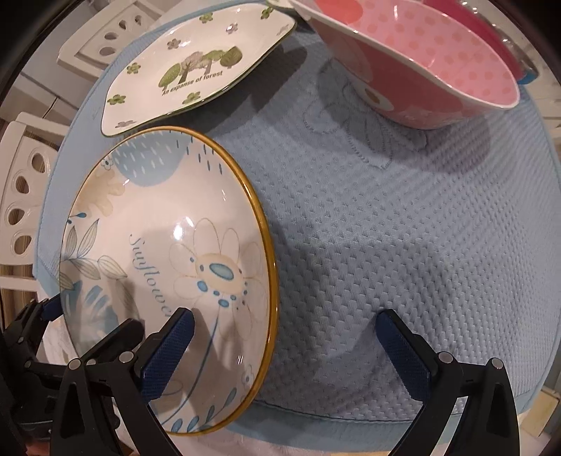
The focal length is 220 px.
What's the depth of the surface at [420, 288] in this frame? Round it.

10 centimeters or so.

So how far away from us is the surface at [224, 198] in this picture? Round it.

The camera is 11 centimeters from the surface at [224, 198].

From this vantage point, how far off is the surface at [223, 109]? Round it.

Close to 14 centimeters.

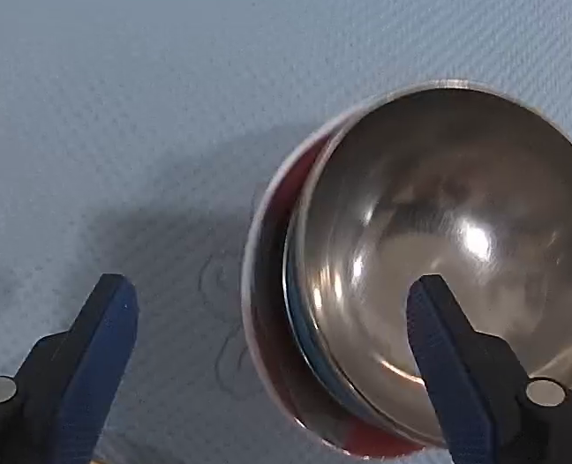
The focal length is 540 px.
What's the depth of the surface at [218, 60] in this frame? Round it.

23 centimeters or so.

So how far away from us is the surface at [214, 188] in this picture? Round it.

The camera is 22 centimeters from the surface at [214, 188].

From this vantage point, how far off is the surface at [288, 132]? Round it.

Close to 23 centimeters.

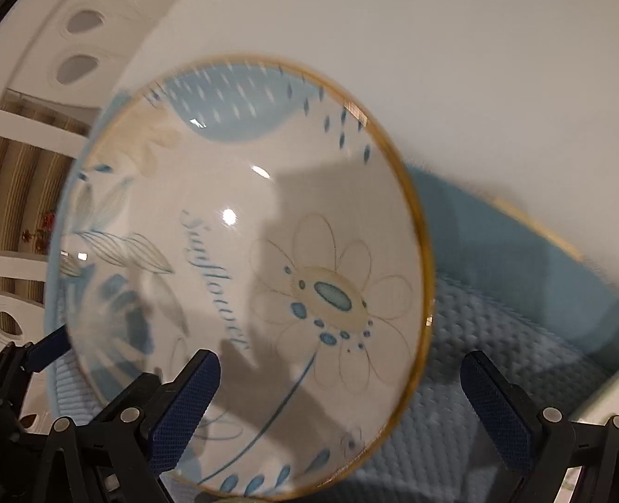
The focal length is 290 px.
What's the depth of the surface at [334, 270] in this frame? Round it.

9 centimeters or so.

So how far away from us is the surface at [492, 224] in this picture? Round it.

The camera is 8 centimeters from the surface at [492, 224].

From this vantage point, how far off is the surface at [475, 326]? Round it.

Close to 8 centimeters.

